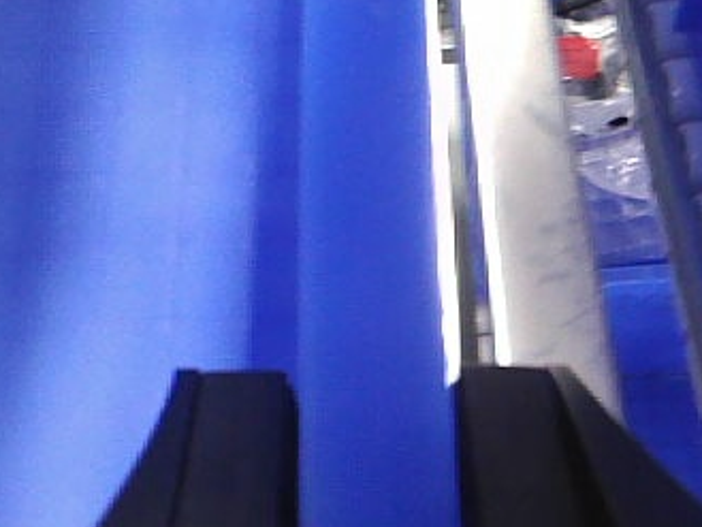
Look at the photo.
distance the metal rail at (502,56) and the surface at (607,370)
Roughly is fine. Tell me briefly. The distance separating the metal rail at (502,56) and the surface at (607,370) is roughly 14 centimetres.
distance camera the surface at (645,9)
Roughly is fine. Tell me briefly. The estimated depth of the surface at (645,9) from the camera is 49 centimetres.
Check if the surface at (607,370) is closer to camera than the metal rail at (502,56). yep
